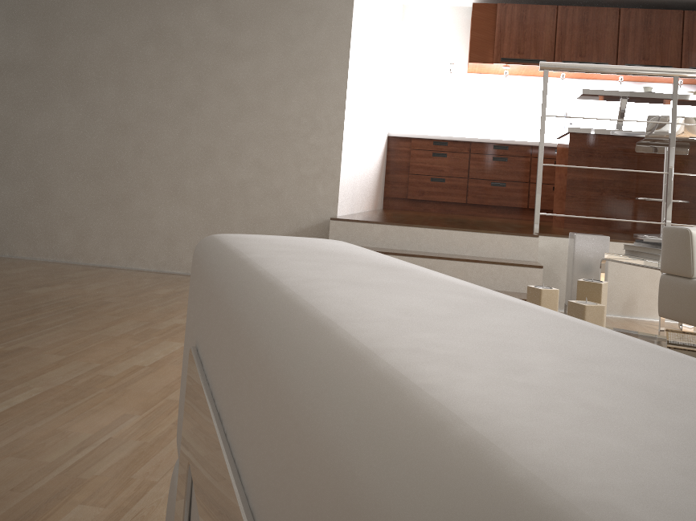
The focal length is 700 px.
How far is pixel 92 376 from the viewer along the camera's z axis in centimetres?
223

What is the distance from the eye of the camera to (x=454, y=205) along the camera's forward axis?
7.26 metres

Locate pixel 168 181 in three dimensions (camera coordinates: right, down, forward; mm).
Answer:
(-1167, -514, 4555)

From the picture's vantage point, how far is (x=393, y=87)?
24.4 ft

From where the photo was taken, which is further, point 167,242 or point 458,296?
point 167,242

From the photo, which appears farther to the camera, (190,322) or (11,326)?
(11,326)

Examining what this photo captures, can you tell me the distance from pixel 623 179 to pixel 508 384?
5606mm

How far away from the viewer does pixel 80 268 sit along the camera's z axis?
4.50 metres

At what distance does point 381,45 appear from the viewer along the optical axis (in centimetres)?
598

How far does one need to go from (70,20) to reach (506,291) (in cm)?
333

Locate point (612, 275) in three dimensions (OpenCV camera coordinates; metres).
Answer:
(1.57, 0.09, 4.21)

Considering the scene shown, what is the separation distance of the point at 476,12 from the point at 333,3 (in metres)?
3.23

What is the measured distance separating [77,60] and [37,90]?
1.13 ft

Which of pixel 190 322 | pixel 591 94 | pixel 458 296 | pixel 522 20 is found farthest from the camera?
pixel 522 20

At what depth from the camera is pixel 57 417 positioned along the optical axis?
1855 mm

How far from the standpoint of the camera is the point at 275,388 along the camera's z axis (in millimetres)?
268

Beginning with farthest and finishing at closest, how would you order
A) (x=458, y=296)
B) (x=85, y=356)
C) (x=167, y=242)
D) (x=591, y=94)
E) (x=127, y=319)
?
(x=591, y=94) → (x=167, y=242) → (x=127, y=319) → (x=85, y=356) → (x=458, y=296)

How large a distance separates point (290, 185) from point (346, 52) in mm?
914

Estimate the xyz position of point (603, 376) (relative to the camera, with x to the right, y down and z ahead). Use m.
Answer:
(0.07, 0.03, 0.21)

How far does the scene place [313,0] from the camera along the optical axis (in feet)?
14.2

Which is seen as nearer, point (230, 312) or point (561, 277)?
point (230, 312)

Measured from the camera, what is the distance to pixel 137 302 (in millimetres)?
3508

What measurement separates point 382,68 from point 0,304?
13.2 feet
